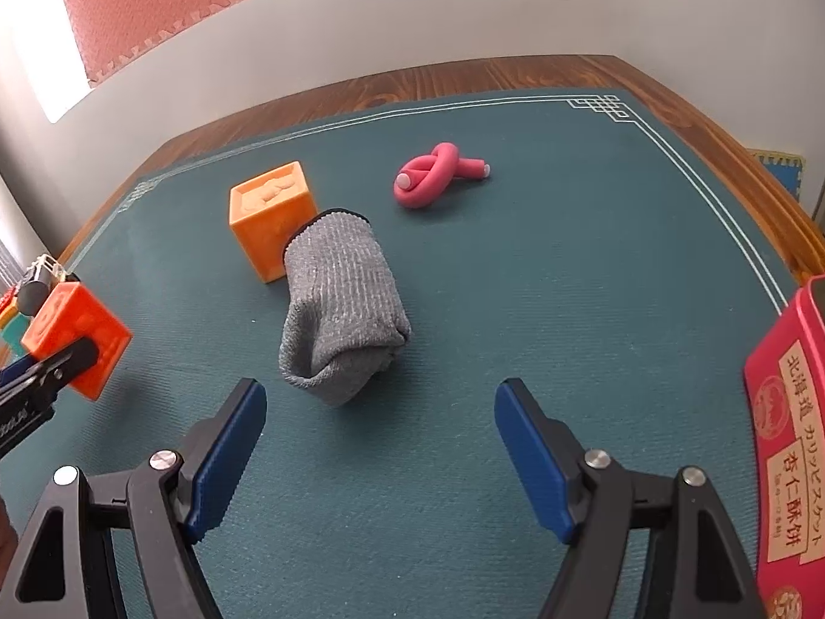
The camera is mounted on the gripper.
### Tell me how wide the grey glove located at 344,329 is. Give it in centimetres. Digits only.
4.8

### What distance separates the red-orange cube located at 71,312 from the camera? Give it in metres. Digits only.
0.165

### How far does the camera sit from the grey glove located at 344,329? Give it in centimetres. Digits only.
14.3

